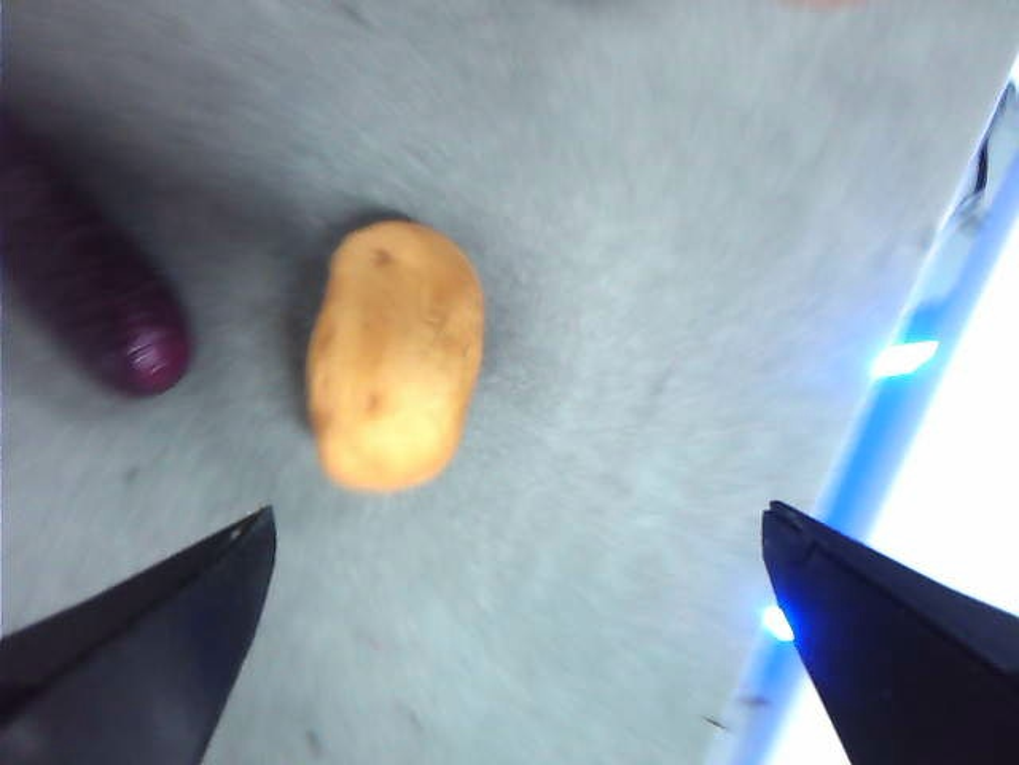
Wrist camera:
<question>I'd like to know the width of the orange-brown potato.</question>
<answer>Roughly 0.057 m.</answer>
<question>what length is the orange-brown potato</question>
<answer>Roughly 0.093 m.</answer>
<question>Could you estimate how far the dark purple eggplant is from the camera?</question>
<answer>Roughly 0.245 m.</answer>
